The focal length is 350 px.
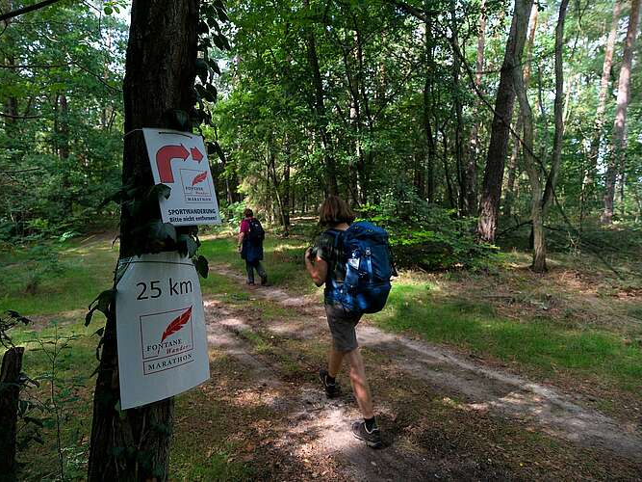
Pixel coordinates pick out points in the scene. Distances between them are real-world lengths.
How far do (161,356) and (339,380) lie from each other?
2.97m

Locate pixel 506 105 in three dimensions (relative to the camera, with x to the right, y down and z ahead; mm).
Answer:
(5106, -3713, 9675)

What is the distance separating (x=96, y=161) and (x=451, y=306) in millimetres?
21980

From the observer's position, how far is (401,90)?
11103 mm

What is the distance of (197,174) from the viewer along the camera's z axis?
1.70 meters

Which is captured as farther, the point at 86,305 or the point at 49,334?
the point at 86,305

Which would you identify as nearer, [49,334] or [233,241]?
[49,334]

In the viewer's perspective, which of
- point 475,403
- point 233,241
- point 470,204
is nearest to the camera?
point 475,403

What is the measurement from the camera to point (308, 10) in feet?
28.2

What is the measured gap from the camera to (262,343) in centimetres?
528

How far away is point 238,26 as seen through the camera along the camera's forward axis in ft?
27.8

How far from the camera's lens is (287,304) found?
7376mm

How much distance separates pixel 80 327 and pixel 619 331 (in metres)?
8.93

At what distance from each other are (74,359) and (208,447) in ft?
9.70

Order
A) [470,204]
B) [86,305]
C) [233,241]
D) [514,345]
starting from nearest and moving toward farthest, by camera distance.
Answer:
1. [514,345]
2. [86,305]
3. [470,204]
4. [233,241]

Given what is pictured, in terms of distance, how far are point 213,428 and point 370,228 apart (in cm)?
232

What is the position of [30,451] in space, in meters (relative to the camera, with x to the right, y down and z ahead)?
(-2.38, 1.72, 2.87)

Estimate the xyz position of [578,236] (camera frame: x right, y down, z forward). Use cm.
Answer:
(772, -13, 1055)

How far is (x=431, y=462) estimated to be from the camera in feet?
9.24

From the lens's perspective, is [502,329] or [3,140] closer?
[502,329]

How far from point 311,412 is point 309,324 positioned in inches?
105

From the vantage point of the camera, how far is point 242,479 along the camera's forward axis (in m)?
2.58

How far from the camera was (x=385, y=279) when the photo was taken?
9.96 feet
